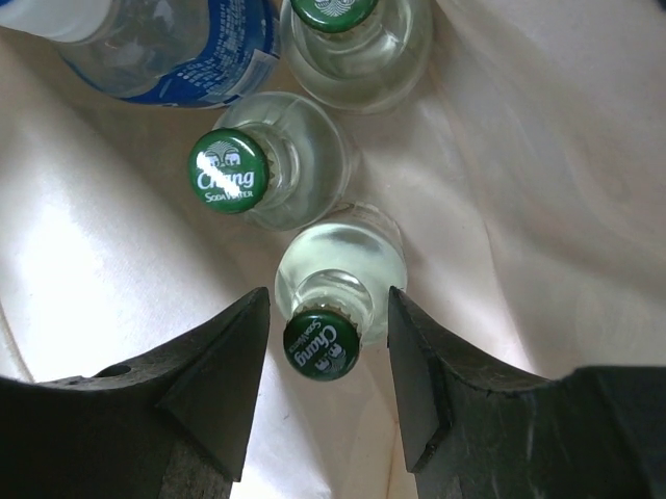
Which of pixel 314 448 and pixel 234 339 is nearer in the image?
pixel 234 339

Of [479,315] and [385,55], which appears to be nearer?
[385,55]

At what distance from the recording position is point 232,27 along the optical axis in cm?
13.2

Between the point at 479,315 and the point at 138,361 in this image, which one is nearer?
the point at 138,361

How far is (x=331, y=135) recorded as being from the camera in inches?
7.04

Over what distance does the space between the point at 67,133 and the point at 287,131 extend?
0.240ft

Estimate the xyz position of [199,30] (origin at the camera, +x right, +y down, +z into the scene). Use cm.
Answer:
(-4.2, -6.5, 12.2)

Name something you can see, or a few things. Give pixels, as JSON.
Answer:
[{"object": "green-capped clear glass bottle", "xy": [322, 345]}]

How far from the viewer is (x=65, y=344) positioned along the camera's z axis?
0.13m

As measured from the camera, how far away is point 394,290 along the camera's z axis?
0.461 ft

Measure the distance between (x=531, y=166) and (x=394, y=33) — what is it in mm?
84

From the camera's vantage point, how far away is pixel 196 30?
0.397 ft

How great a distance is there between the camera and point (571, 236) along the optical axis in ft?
0.62

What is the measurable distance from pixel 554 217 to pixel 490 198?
7.1cm

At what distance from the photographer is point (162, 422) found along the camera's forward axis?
6.4cm

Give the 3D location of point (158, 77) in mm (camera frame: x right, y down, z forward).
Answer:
(-58, -54, 129)

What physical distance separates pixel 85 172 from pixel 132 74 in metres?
0.04

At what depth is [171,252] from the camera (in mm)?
146
